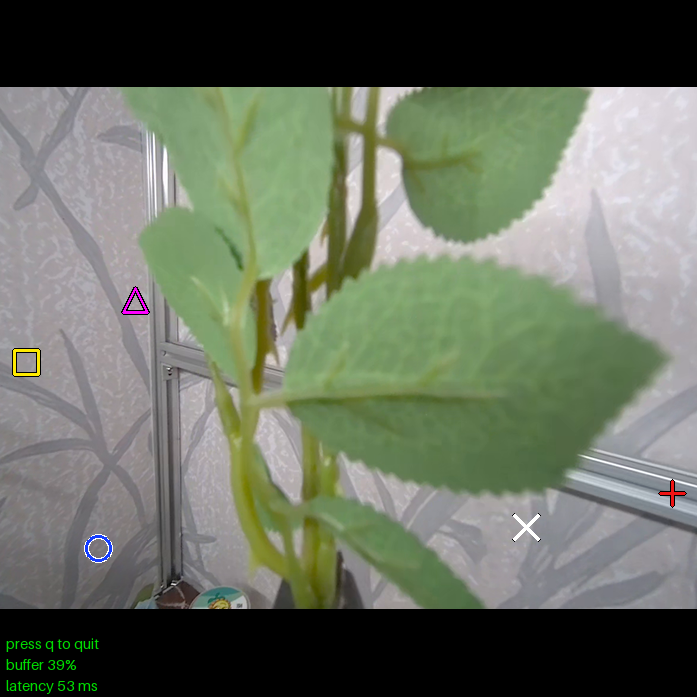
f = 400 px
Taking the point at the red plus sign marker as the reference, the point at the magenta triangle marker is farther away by 30 cm.
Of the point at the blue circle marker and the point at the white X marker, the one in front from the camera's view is the point at the white X marker.
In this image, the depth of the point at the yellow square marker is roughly 50 cm.
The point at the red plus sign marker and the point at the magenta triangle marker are 67 cm apart.
